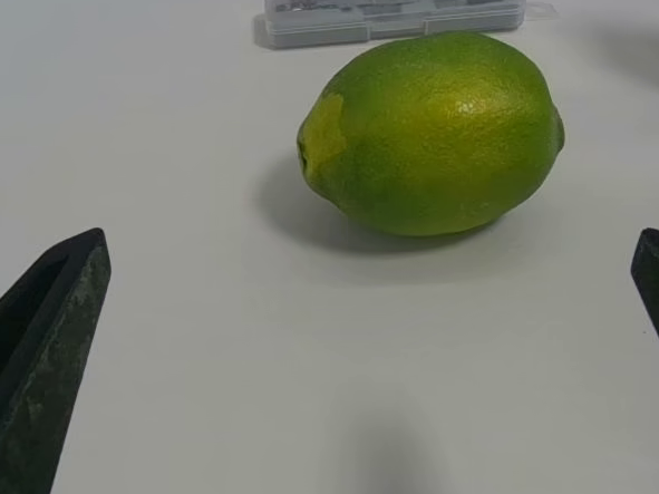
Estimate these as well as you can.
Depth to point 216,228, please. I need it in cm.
It's roughly 26.2 centimetres from the lens.
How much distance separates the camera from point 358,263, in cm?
It's roughly 24.6 centimetres from the lens.
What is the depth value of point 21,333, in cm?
9.5 centimetres, roughly.
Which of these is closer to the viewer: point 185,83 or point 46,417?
point 46,417
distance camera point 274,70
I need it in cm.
Point 274,70 sits about 33.9 centimetres away.
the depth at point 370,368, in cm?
Its depth is about 21.4 centimetres.
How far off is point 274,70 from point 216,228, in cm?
That's roughly 11.0 centimetres.
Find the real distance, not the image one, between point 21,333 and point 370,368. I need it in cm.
Roughly 13.2 centimetres in a straight line.
